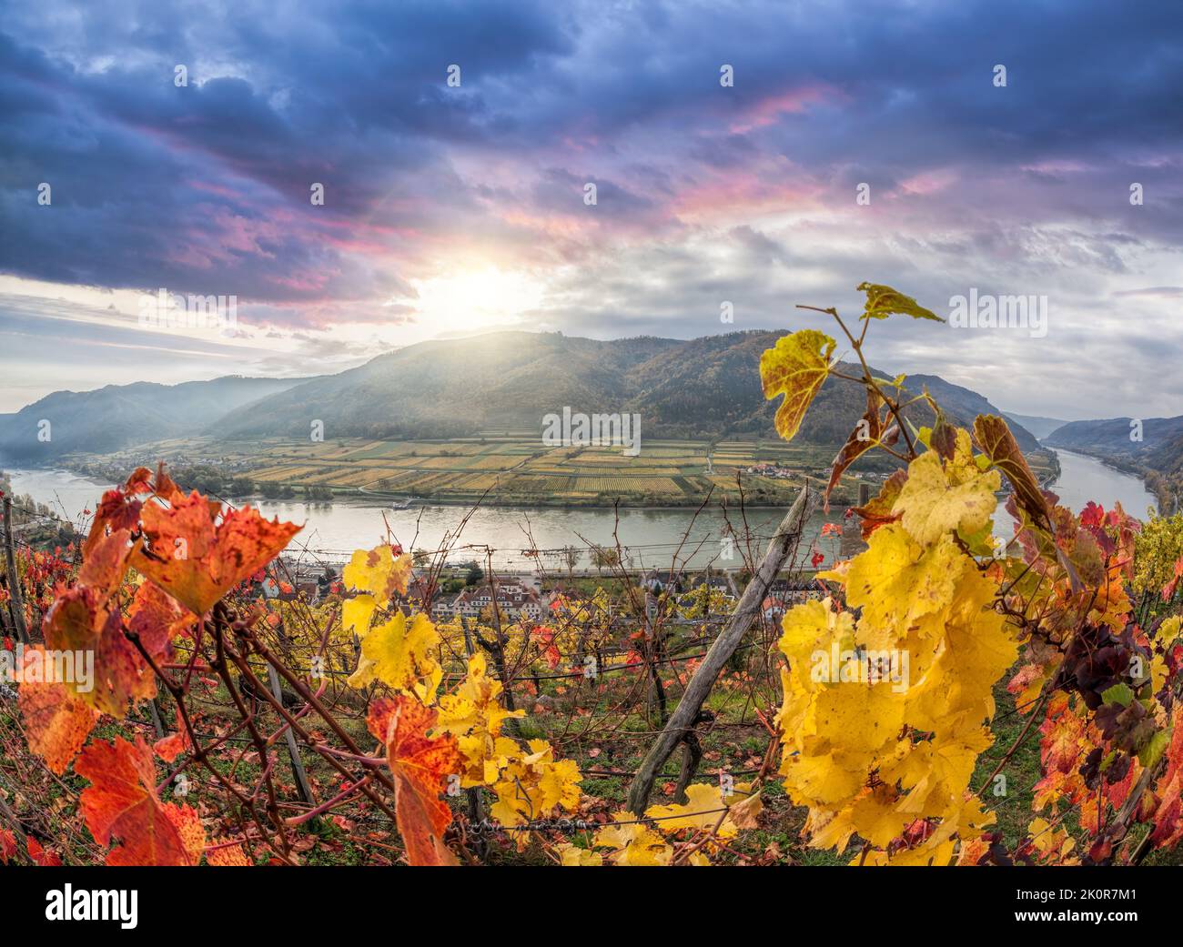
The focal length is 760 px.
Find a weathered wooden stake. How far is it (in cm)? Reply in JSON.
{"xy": [721, 650], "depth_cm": 314.3}
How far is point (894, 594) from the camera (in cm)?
259.8
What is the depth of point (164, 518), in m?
2.525
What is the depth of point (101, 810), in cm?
256.9
